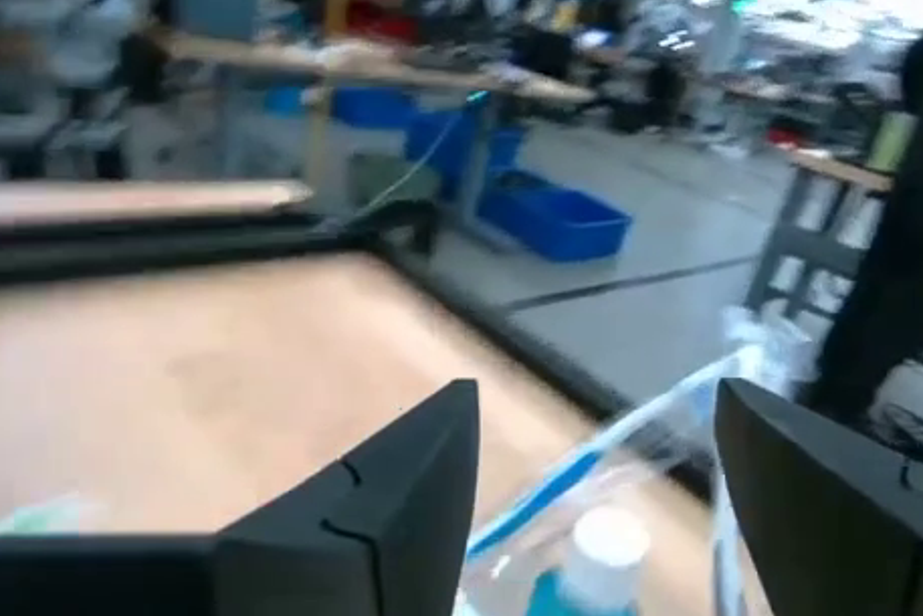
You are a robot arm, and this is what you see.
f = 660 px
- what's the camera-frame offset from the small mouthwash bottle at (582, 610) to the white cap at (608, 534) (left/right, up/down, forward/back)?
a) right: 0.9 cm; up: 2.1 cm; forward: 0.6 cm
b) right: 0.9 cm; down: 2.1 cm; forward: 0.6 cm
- a) right: 0.9 cm; up: 2.1 cm; forward: 0.6 cm
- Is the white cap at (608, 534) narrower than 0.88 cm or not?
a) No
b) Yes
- a) No
